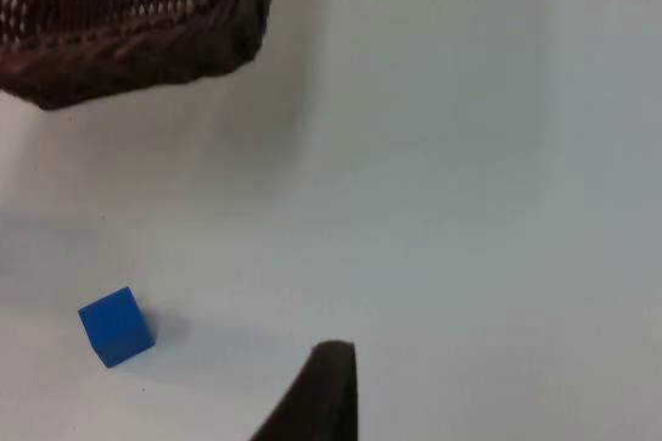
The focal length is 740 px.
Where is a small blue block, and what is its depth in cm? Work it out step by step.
Position in the image: (116, 328)
Endpoints: (101, 298), (133, 357)
Span in the image = √((133 - 101)² + (357 - 298)²) = 67 px
Real span ≈ 3.9 cm
Distance from the camera = focal length × real span / span in the image = 740 × 3.9 / 67 = 43.1 cm
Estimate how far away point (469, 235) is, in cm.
47.7
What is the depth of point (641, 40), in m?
0.600
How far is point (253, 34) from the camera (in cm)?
38.1
